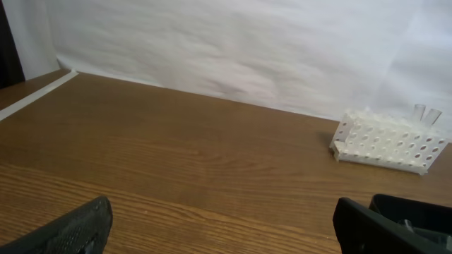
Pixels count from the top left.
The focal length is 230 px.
### From the wrist camera view, is the white perforated rack @ (382, 140) on the gripper's left side?
No

### In the approach direction, what's the distance between the fingertips and the white perforated rack @ (382, 140) in centimetres?
30.8

